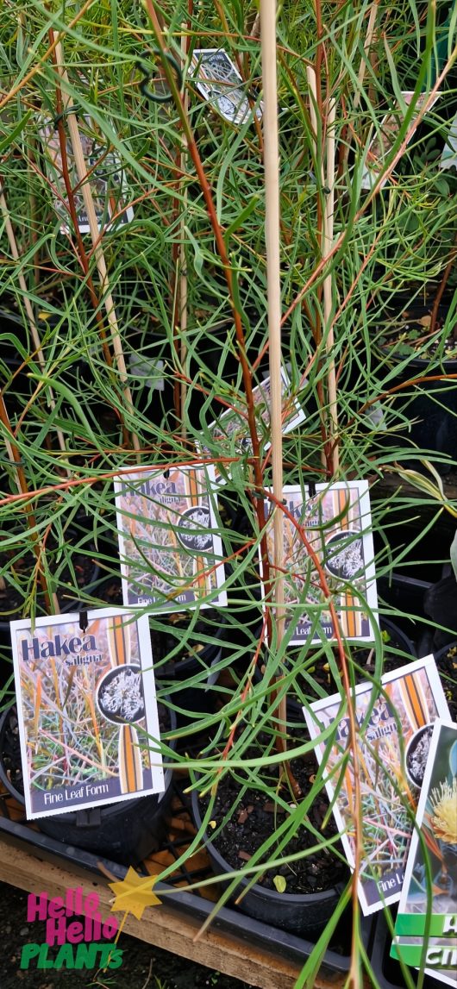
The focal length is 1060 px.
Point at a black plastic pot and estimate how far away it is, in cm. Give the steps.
Location: (273, 901)
Endpoints: (192, 812), (322, 927)
Size in the image = sqrt((322 - 192)^2 + (927 - 812)^2) = 174 px
Physical size ≈ 11.9 cm
Depth = focal length * physical size / size in the image = 1060 * 11.9 / 174 = 72.5 cm
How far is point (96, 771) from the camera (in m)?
0.729
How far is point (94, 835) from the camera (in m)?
0.769
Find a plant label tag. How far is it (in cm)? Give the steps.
Location: (378, 768)
Endpoints: (366, 915), (388, 673)
Size in the image = sqrt((388 - 366)^2 + (915 - 673)^2) = 243 px
Physical size ≈ 15.9 cm
Depth = focal length * physical size / size in the image = 1060 * 15.9 / 243 = 69.4 cm
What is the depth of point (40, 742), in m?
0.725
